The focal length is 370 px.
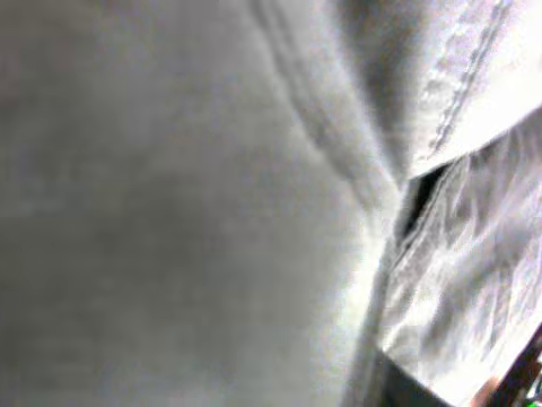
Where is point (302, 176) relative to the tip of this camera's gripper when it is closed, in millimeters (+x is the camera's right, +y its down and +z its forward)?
(19, -42, 20)

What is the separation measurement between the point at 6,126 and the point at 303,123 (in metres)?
0.078

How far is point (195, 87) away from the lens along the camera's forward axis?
0.088 metres

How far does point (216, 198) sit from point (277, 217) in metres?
0.021

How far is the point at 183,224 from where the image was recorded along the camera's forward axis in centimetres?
9.0

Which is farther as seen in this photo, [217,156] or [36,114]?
[217,156]

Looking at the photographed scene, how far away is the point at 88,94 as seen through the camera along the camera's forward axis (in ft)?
0.238

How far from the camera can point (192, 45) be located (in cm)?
8.4

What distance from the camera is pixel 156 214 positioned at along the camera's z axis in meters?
0.086

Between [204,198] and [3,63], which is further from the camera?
[204,198]

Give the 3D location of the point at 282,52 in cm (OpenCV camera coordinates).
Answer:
(0.3, -4.2, 10.3)

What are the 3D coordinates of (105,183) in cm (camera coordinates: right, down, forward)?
(-3.7, -0.4, 7.8)

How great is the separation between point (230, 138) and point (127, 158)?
2.8cm

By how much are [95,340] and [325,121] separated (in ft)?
0.298

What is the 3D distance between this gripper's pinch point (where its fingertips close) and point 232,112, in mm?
58

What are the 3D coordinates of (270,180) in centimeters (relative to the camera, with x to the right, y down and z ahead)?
(0.0, -0.7, 10.7)

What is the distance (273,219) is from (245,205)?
1.0cm

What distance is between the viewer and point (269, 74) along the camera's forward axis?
0.335ft

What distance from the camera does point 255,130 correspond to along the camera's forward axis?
0.102m

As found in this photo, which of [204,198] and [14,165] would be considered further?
[204,198]

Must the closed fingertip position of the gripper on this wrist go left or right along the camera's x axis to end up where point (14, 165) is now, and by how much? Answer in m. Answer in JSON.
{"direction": "left", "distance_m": 0.040}

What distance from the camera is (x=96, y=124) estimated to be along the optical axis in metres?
0.075

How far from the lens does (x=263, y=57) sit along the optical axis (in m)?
0.099

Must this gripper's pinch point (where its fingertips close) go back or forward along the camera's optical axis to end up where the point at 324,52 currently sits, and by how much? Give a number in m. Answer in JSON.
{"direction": "forward", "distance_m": 0.019}
